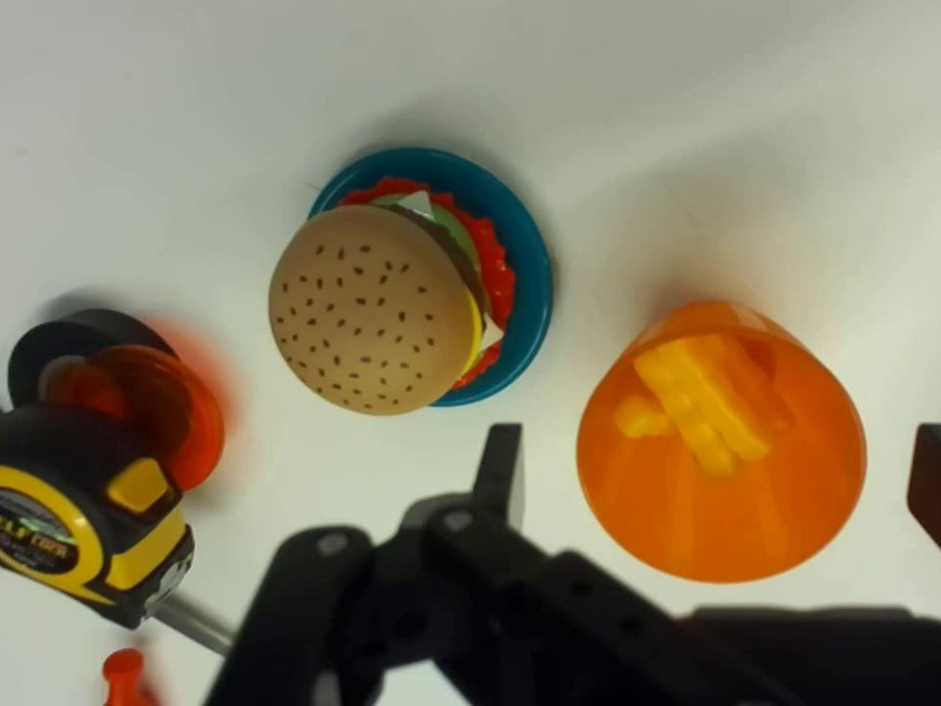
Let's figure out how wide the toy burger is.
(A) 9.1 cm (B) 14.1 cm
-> A
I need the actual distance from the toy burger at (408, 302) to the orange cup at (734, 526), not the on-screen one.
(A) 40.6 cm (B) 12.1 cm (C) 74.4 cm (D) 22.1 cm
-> B
